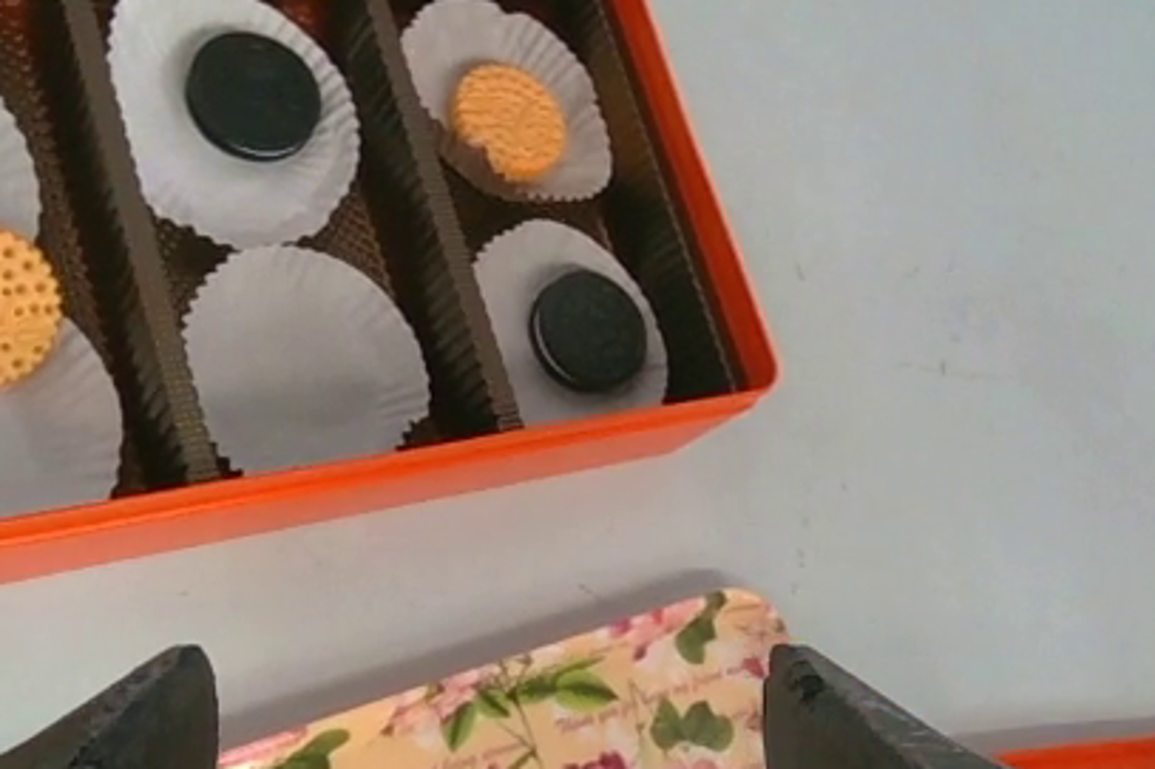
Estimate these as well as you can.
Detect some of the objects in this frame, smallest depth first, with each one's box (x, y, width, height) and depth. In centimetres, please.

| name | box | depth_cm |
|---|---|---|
| white paper baking cup | [184, 247, 245, 227] | 40.3 |
| black round cookie | [184, 31, 137, 131] | 41.7 |
| white paper baking cup | [474, 218, 193, 208] | 44.8 |
| black round cookie | [528, 270, 122, 124] | 45.8 |
| round yellow biscuit | [448, 62, 120, 122] | 46.7 |

